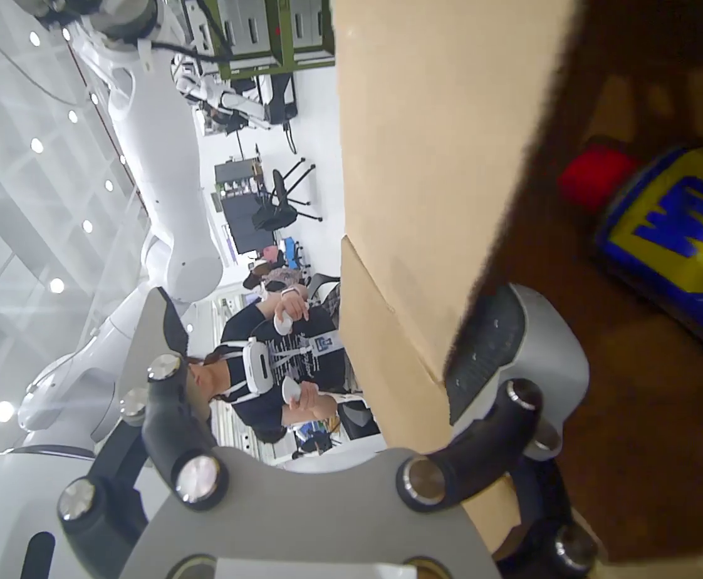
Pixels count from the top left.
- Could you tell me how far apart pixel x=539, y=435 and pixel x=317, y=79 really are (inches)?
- 109.7 inches
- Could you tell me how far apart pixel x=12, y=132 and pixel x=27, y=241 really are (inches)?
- 61.4 inches
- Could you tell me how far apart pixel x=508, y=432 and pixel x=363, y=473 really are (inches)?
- 1.3 inches
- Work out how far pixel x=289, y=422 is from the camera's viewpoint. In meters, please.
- 0.993 meters
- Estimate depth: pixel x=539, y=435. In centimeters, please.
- 7.4 centimeters
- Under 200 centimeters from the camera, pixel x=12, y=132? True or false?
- false
